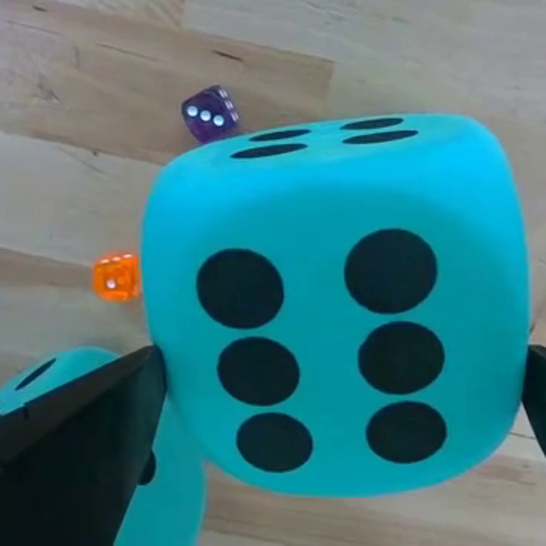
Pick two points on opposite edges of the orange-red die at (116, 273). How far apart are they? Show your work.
Physical span ≈ 1.7 cm
Edges: (116, 252), (116, 301)
Span in pixels = 301 - 252 = 49 px
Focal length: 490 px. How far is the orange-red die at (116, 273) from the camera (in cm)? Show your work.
Depth = focal length · physical span / span in pixels = 490 · 1.7 / 49 = 17.0 cm
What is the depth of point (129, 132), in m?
0.165
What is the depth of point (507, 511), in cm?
21.7
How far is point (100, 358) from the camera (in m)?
0.184
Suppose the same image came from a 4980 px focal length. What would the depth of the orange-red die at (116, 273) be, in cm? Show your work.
Depth = focal length · physical span / span in pixels = 4980 · 1.7 / 49 = 172.8 cm
